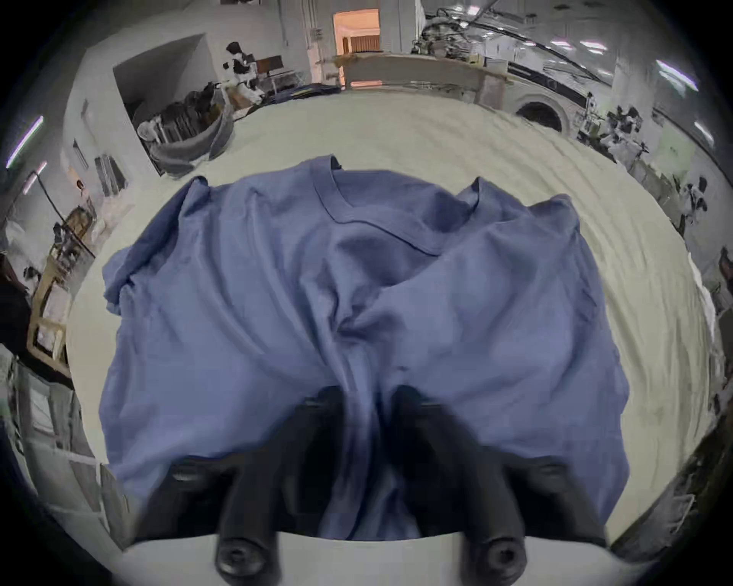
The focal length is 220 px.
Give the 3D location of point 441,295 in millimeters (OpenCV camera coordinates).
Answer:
(52, 2, 146)

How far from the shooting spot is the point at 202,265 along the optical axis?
16.5 centimetres

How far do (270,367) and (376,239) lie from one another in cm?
12.5

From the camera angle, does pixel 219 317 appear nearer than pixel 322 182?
Yes

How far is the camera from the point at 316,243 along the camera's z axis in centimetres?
17.3

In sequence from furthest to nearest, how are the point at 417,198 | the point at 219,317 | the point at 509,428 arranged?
the point at 417,198, the point at 219,317, the point at 509,428

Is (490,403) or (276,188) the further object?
(276,188)

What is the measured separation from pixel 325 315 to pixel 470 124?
44.9 centimetres

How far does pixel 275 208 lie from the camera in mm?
189

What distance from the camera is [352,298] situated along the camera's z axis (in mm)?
152

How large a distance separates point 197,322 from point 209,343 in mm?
25

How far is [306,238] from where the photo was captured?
17.6 centimetres

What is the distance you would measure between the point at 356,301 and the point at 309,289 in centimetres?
3.5

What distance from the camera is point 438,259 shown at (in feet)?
0.521

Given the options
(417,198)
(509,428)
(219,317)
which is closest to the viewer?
(509,428)

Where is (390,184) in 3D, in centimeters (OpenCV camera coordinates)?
(2.3, -10.7, 19.4)

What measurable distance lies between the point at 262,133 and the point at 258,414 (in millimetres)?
442

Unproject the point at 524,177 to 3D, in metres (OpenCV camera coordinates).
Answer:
(0.204, -0.151, 0.207)

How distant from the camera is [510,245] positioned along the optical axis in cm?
15.9

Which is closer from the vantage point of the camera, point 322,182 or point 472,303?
point 472,303

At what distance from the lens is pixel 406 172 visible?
198 millimetres

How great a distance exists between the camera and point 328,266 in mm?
162

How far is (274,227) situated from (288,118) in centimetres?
36.1
